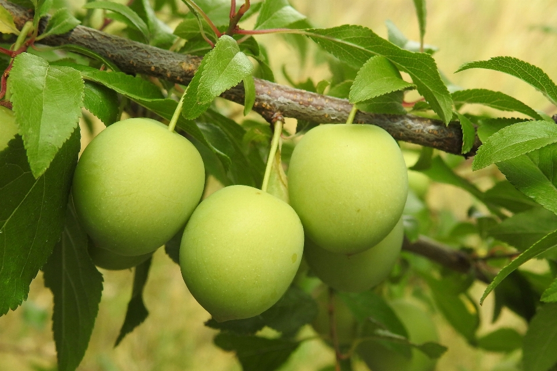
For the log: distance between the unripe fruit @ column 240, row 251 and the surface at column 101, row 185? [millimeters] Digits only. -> 42
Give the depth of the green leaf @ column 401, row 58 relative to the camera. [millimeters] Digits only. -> 212
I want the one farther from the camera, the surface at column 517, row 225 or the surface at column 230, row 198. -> surface at column 517, row 225
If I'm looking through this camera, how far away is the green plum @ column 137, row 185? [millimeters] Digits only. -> 189
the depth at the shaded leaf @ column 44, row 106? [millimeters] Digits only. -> 178
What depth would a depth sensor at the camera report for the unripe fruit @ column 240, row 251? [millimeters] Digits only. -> 188
